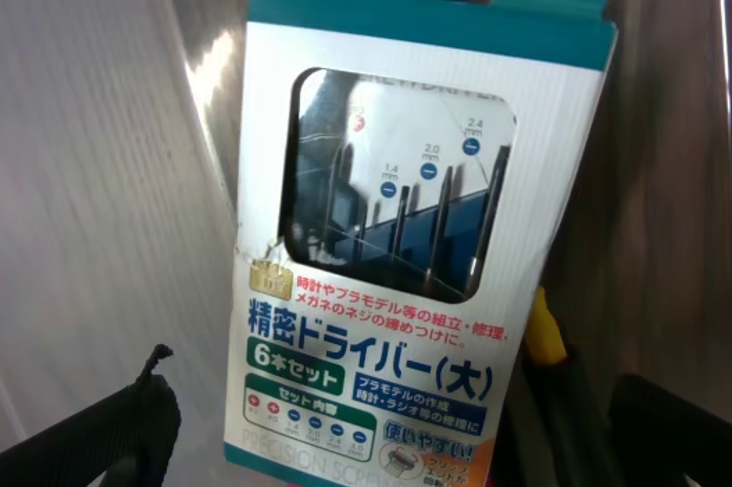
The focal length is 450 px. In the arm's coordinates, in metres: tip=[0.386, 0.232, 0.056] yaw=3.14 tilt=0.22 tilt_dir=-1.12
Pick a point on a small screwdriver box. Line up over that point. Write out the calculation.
Small screwdriver box: pixel (418, 101)
Where the gripper would land: (394, 376)
Error right in the image ≈ 0.005 m
Error up in the image ≈ 0.064 m
Image right, in the arm's axes = (cos(yaw), sin(yaw)) = (cos(3.14), sin(3.14)) = (-1.000, 0.002)
Image up, in the arm's axes = (-sin(yaw), cos(yaw)) = (-0.002, -1.000)
Move = error right × image right + error up × image up = 0.005 × (-1.000, 0.002) + 0.064 × (-0.002, -1.000) = (-0.005, -0.064) m
New position = tip + move = (0.386, 0.232) + (-0.005, -0.064) = (0.381, 0.168) m
Length of the move = √((-0.005)² + (-0.064)²) = 0.064 m
Lined up to begin with (within 0.02 m)? 0.064 ≥ 0.02, so no
